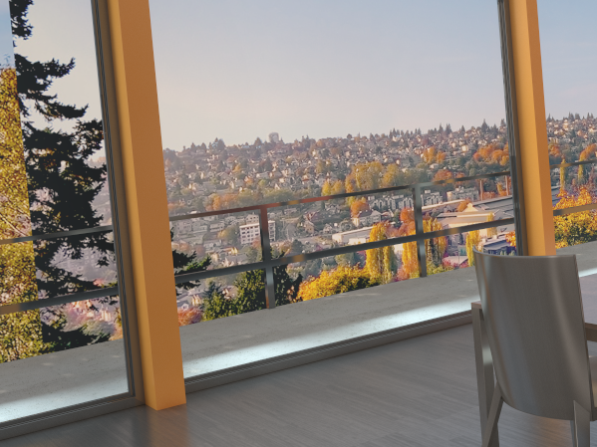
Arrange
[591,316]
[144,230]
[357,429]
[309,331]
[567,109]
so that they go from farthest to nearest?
1. [567,109]
2. [309,331]
3. [144,230]
4. [357,429]
5. [591,316]

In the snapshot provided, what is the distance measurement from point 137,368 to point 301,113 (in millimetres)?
1850

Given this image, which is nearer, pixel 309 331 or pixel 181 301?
pixel 181 301

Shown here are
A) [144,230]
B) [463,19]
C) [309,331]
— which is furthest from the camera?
[463,19]

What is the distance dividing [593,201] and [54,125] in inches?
171

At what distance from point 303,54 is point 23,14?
1763 millimetres

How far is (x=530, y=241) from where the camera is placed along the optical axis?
21.6 ft

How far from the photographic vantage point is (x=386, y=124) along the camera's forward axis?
5.91m

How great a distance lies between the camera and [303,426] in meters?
4.44

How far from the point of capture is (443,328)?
20.3 feet

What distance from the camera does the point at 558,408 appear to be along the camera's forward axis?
3111 millimetres

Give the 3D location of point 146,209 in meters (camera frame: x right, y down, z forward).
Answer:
(-0.83, -0.08, 4.81)

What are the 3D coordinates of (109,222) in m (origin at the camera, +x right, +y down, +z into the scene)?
(-1.05, -0.01, 4.90)

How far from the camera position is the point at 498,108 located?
6.45 m

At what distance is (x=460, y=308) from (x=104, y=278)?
2.66 metres

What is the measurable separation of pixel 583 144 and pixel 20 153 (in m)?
4.38

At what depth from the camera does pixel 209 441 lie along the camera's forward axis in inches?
171

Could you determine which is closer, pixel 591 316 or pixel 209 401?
pixel 591 316

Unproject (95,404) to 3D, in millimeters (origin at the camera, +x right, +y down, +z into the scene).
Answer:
(-1118, 994, 4906)

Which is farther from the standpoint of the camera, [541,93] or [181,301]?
[541,93]

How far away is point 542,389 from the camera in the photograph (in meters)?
3.12

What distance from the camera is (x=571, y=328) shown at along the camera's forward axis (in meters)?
3.02

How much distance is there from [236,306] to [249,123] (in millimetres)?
1106
